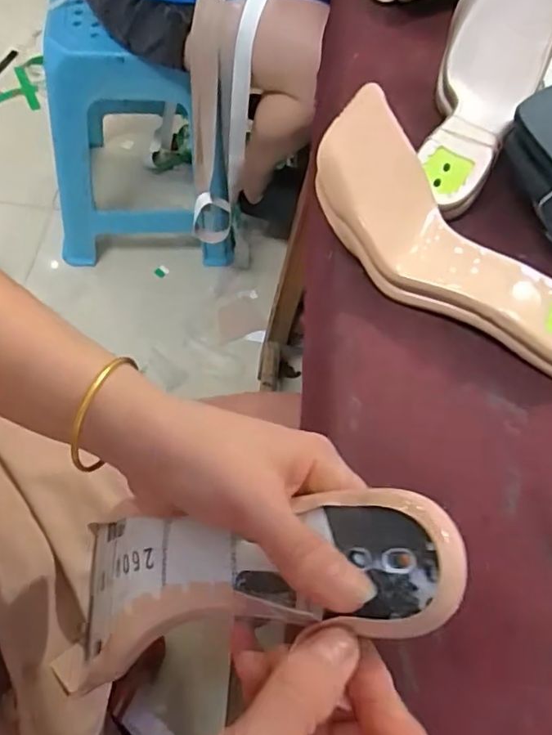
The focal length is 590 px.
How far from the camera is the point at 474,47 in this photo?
0.525 meters

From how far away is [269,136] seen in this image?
94.8 cm

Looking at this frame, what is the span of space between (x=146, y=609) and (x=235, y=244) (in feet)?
3.560

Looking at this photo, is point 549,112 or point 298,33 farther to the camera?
point 298,33

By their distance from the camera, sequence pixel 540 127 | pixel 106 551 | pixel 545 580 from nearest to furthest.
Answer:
1. pixel 106 551
2. pixel 545 580
3. pixel 540 127

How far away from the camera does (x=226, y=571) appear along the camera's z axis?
0.255 metres

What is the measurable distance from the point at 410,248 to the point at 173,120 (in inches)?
44.36

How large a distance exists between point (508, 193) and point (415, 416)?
0.225 metres

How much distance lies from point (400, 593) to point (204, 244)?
1.143 m

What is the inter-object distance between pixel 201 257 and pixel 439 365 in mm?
942

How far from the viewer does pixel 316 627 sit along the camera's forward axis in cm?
22.6

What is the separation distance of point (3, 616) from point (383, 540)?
26.0 cm

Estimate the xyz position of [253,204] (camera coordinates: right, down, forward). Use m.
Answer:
(-0.051, -0.332, 1.205)

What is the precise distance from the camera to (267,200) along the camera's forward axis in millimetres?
1214

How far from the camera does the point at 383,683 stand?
8.66 inches

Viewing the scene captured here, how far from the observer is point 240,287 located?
127.6cm

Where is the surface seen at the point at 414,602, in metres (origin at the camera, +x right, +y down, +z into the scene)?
(0.048, 0.083, 0.214)

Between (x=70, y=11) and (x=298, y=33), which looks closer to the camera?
(x=298, y=33)

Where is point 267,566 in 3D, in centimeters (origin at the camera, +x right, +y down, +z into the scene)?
(-0.4, 8.4, 25.0)

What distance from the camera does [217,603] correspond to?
0.256 metres

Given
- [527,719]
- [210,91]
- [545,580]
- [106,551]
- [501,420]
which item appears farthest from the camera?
[210,91]

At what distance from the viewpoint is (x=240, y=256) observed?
4.236 feet
